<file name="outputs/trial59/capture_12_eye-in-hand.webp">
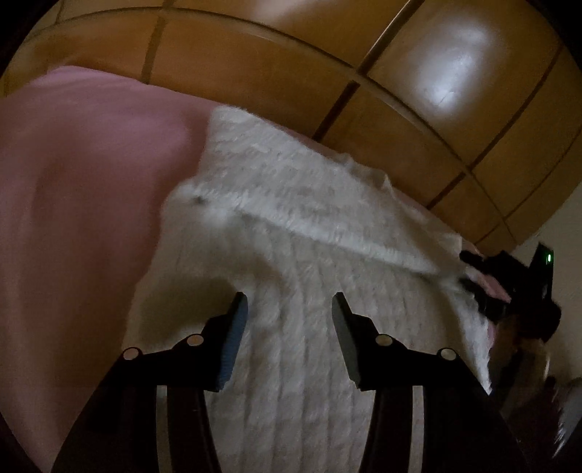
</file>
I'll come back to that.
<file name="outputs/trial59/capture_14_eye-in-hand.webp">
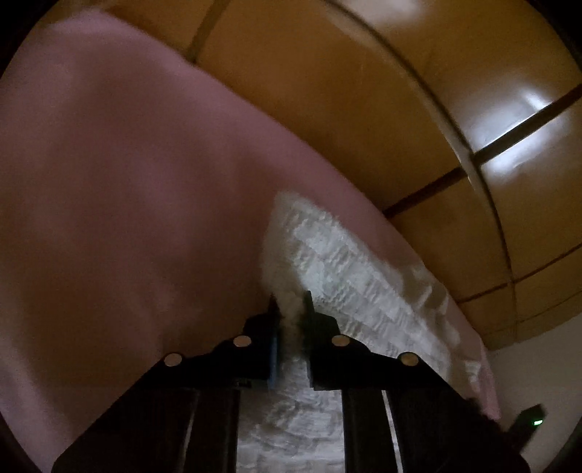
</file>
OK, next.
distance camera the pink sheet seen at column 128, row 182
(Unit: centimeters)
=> around 12.2cm
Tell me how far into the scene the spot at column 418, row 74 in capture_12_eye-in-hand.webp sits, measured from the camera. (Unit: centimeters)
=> around 29.5cm
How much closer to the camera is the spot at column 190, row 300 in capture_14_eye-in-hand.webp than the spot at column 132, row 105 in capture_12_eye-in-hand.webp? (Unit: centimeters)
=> 12.7cm
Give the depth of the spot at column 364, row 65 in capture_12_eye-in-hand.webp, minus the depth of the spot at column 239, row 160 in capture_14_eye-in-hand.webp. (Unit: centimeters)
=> 10.8cm
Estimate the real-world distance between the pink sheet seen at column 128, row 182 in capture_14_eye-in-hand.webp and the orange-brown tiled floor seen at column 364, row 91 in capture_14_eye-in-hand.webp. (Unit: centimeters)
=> around 26.9cm
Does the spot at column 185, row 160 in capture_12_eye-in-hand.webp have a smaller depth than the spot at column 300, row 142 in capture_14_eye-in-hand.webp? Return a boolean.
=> true
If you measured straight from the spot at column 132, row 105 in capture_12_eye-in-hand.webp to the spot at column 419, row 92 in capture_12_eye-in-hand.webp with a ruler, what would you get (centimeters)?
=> around 53.4cm
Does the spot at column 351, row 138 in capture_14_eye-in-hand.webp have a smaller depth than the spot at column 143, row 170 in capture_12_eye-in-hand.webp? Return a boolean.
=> false
